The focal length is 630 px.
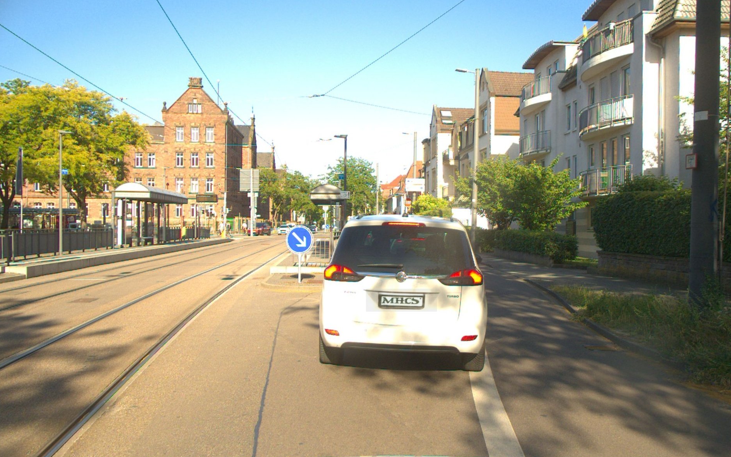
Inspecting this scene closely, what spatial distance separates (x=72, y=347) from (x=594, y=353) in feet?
21.7

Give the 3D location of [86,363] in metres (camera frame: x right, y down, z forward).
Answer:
(-3.11, 1.43, 7.05)

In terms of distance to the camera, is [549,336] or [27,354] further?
[549,336]

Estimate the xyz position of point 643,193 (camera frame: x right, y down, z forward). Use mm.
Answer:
(7459, -888, 16714)

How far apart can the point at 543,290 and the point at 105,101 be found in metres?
50.3

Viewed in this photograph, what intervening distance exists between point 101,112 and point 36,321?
5170cm

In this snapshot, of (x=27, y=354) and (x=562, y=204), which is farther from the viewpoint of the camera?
(x=562, y=204)

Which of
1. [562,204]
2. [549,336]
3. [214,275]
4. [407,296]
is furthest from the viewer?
[562,204]

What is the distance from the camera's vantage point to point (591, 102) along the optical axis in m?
30.1

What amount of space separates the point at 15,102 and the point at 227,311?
51.9 meters

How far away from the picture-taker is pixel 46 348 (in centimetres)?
793

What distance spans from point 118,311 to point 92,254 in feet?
50.0

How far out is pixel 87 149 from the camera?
2176 inches

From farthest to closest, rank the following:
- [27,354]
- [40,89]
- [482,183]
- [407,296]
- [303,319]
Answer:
1. [40,89]
2. [482,183]
3. [303,319]
4. [27,354]
5. [407,296]

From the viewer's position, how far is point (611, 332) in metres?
9.40

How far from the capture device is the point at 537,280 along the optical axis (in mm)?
17625

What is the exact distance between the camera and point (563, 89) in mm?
34304

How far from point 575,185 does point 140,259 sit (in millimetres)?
19666

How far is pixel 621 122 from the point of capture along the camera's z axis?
26.0m

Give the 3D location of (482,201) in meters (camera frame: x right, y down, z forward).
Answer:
(6.53, -1.43, 35.03)

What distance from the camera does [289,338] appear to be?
27.8 ft

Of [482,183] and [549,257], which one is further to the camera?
[482,183]

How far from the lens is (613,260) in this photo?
18.3 meters
